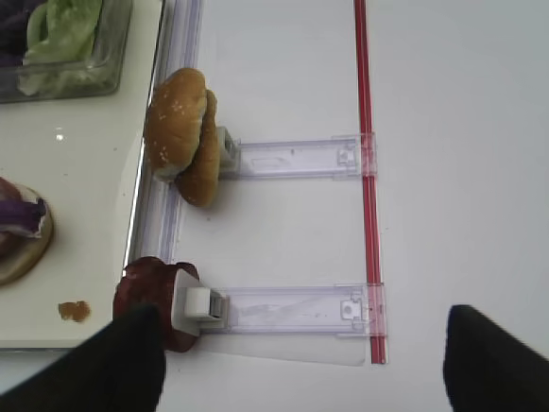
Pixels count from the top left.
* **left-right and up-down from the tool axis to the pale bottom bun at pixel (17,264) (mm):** left 222, down 96
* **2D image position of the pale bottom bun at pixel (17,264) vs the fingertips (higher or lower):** higher
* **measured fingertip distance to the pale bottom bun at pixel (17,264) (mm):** 330
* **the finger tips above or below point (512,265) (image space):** below
